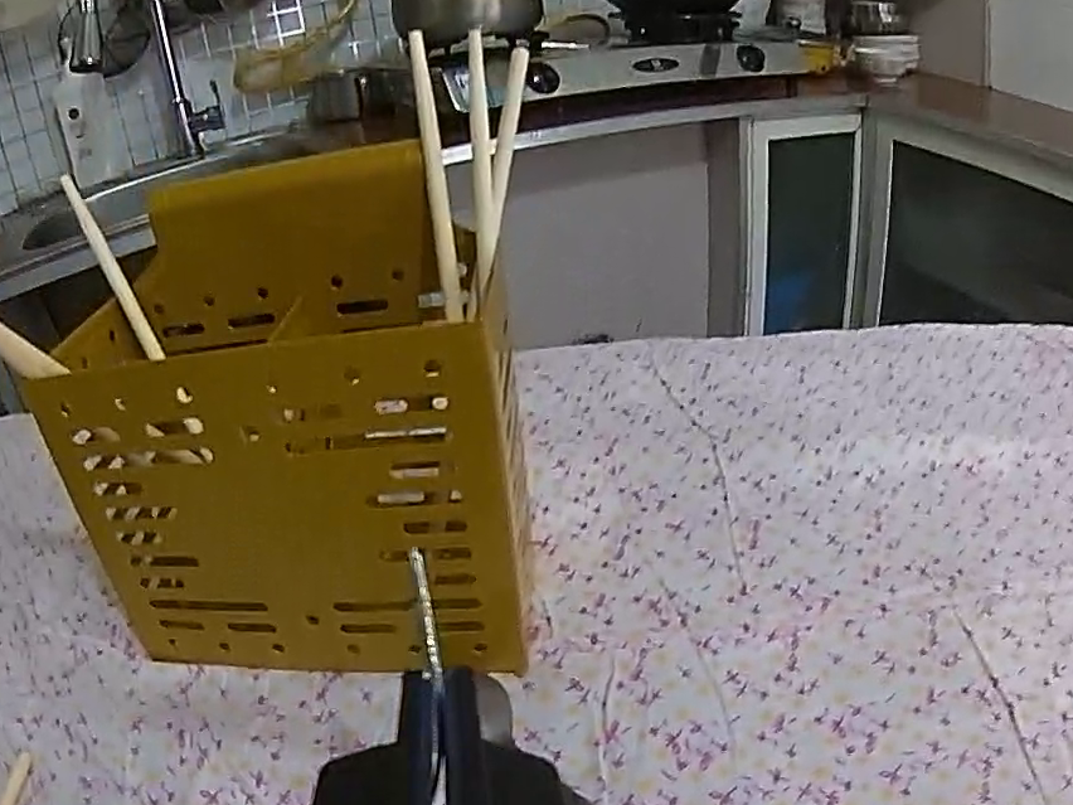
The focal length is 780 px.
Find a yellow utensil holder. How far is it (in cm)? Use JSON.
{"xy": [257, 481], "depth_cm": 23.4}
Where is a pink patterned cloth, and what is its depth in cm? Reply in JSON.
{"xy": [916, 624], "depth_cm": 24.4}
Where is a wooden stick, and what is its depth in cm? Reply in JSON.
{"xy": [20, 776], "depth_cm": 25.4}
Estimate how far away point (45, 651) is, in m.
0.307
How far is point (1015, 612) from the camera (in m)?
0.233
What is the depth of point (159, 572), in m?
0.265
